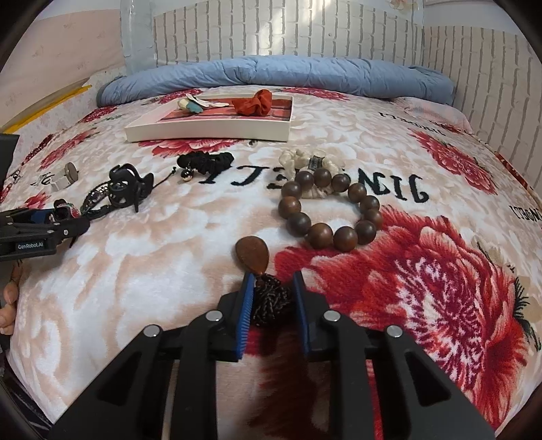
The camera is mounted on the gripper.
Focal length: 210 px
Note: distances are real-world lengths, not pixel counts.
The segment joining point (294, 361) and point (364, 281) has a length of 0.067 m.
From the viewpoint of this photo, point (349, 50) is 0.900 m away.
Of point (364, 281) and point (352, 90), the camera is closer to point (364, 281).
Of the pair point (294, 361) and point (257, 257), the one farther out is point (257, 257).
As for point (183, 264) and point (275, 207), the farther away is point (275, 207).
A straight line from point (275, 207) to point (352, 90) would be 0.861 m long.
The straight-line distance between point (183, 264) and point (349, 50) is 1.446 m.
